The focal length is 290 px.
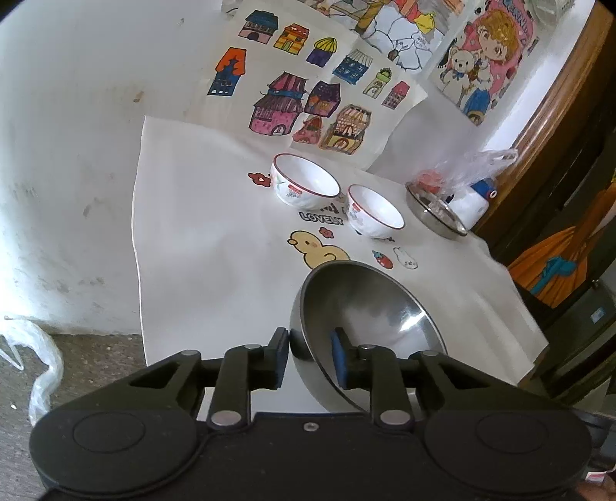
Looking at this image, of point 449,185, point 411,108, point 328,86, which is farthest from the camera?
point 449,185

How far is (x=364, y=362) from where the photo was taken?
10.1 cm

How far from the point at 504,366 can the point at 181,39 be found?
0.641 meters

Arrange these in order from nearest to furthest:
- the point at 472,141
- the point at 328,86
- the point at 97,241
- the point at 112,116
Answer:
the point at 112,116, the point at 328,86, the point at 97,241, the point at 472,141

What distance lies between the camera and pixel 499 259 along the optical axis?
89.5 cm

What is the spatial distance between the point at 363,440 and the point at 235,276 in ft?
0.618

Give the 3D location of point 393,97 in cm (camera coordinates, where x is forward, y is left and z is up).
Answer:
(47.1, -15.9, 32.5)

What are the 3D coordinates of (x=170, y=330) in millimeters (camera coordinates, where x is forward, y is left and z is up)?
(165, 89, -41)

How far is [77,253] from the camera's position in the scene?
0.446m

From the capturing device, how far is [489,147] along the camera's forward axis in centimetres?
66.3

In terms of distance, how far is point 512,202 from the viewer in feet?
2.236

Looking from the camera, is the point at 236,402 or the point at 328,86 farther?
the point at 328,86

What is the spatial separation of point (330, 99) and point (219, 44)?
0.697 ft

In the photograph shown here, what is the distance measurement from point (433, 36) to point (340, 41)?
20.0cm

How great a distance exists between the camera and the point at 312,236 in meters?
0.320

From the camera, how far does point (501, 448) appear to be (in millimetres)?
42

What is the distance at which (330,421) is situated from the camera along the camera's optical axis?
60 mm

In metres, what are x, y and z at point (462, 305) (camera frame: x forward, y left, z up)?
(0.386, -0.226, -0.059)

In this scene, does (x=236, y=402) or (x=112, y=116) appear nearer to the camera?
(x=236, y=402)

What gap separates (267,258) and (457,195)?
577mm

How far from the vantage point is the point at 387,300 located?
21.4cm

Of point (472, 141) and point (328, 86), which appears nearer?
point (328, 86)

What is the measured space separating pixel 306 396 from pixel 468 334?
0.882ft
